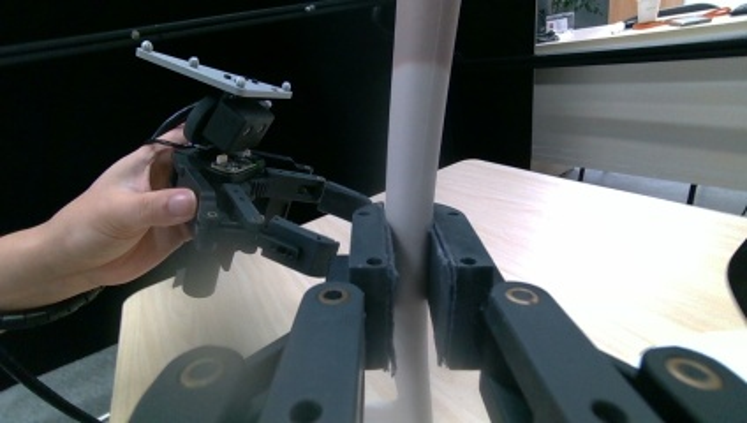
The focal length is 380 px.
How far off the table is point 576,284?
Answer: 0.0 centimetres
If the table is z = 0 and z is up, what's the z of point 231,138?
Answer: 19.3 centimetres
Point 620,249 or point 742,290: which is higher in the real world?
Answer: point 742,290
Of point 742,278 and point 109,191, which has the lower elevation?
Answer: point 742,278
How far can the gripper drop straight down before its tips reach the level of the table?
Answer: 17.7 centimetres
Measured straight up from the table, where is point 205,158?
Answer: 18.4 centimetres
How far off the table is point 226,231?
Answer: 15.7 centimetres
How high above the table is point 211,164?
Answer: 18.1 centimetres
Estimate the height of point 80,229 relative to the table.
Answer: 16.4 centimetres
